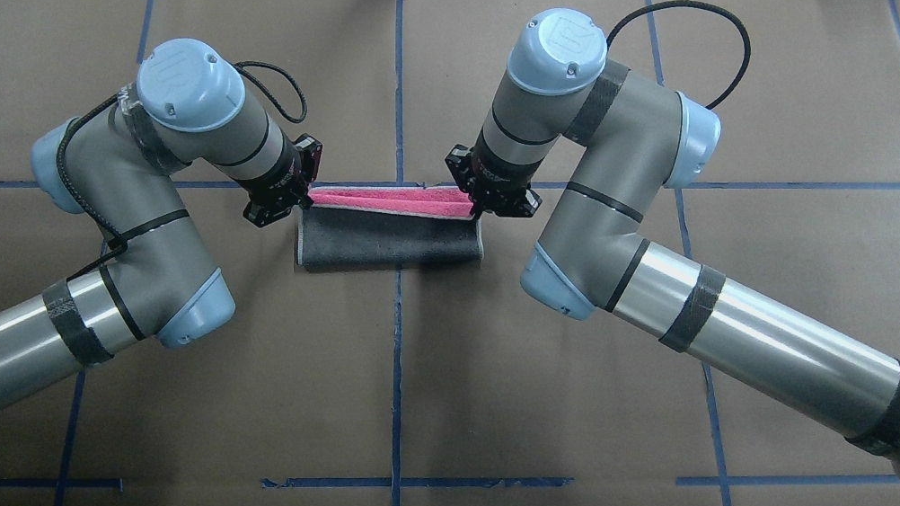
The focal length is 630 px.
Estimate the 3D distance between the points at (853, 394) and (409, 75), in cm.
70.9
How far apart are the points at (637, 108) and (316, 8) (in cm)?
64.8
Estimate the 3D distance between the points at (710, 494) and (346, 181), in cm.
61.7
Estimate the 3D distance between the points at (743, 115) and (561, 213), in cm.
54.0
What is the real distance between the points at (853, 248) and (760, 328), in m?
0.480
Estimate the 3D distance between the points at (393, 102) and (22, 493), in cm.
70.2
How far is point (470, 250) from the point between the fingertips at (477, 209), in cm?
5.5
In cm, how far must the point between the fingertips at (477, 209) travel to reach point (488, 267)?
8.0
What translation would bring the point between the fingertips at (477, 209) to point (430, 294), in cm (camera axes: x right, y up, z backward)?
-6.2, -11.3, -0.1
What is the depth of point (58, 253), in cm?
85.6
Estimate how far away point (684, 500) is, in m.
0.754
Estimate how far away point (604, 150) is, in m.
0.558
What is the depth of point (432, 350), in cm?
81.7
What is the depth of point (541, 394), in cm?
79.4
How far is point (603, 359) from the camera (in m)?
0.815
